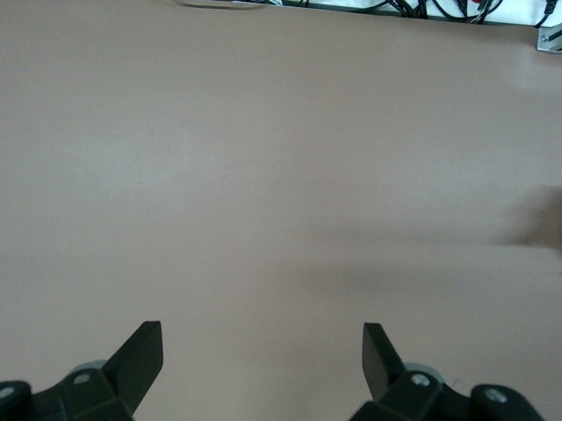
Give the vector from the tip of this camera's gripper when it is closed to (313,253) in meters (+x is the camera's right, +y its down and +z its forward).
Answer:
(0.065, 0.010, 0.468)

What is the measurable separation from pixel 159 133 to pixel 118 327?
36.2cm

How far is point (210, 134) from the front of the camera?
61.0cm

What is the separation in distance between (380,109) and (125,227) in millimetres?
513

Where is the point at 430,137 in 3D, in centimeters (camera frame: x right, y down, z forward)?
(27.3, -14.3, 63.0)

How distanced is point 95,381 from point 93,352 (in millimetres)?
629

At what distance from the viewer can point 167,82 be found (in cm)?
60.1

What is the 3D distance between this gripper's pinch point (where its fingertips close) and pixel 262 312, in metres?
0.485

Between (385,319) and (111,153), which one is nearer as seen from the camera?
(111,153)

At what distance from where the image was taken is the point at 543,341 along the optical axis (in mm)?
664

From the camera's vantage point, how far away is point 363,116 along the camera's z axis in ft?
2.039

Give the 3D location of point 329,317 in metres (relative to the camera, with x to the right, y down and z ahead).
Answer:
(0.087, 0.195, 0.640)

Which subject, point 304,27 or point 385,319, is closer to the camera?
point 304,27

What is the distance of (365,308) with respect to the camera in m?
0.643

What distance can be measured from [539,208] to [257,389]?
2.106 ft

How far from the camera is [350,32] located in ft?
2.005

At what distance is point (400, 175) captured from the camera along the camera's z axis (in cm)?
63.2

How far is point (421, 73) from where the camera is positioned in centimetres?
62.2

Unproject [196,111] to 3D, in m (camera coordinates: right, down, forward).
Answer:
(-0.156, -0.183, 0.606)

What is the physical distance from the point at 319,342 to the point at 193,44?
59.1cm

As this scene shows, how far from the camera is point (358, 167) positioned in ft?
2.057

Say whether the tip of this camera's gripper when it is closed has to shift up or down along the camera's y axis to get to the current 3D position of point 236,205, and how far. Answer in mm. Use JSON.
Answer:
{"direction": "up", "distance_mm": 78}

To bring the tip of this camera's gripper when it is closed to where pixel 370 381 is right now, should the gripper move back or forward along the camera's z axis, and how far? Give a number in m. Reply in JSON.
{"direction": "back", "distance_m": 0.030}

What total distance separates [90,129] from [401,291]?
642 millimetres
